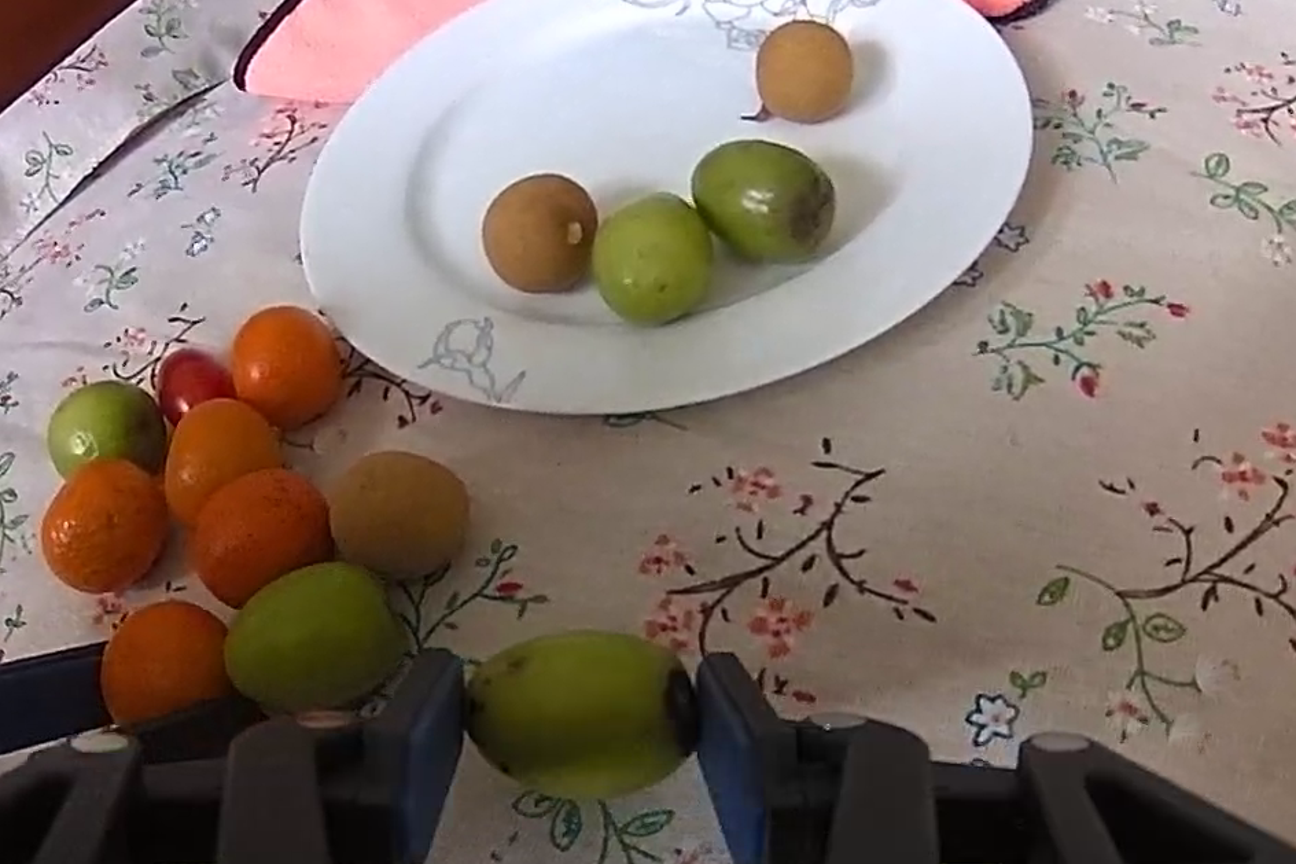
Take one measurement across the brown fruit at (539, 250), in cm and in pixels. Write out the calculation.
Physical span ≈ 2.9 cm
Endpoints: (539, 175), (539, 293)
Apparent span = 293 - 175 = 118 px
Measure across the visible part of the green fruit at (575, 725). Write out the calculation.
Physical span ≈ 2.3 cm
Endpoints: (566, 632), (583, 800)
Apparent span = √((583 - 566)² + (800 - 632)²) = 169 px
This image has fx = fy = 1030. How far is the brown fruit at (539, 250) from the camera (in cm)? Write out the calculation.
Depth = focal length · physical span / apparent span = 1030 · 2.9 / 118 = 25.3 cm
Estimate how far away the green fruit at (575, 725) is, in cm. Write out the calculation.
Depth = focal length · physical span / apparent span = 1030 · 2.3 / 169 = 14.0 cm
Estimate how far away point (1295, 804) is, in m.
0.138
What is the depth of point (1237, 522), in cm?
17.3
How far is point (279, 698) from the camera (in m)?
0.187
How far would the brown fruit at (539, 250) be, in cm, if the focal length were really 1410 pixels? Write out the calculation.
Depth = focal length · physical span / apparent span = 1410 · 2.9 / 118 = 34.7 cm
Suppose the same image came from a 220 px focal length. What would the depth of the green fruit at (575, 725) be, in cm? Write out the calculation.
Depth = focal length · physical span / apparent span = 220 · 2.3 / 169 = 3.0 cm
